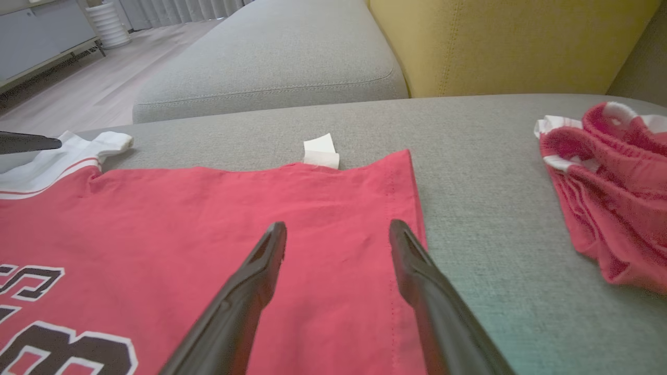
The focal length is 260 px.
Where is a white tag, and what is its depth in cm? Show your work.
Location: (321, 151)
Opposite edges: (304, 150), (335, 151)
Size in pixels = √((335 − 304)² + (151 − 150)²) = 31 px
Actual size ≈ 2.6 cm
Distance = focal length × actual size ÷ size in pixels = 260 × 2.6 ÷ 31 = 21.8 cm
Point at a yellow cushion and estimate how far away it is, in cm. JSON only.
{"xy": [510, 41], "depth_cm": 34.3}
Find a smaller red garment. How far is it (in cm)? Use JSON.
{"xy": [609, 183], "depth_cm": 13.1}
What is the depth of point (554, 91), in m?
0.388
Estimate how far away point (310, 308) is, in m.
0.127
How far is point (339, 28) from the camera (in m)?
0.609
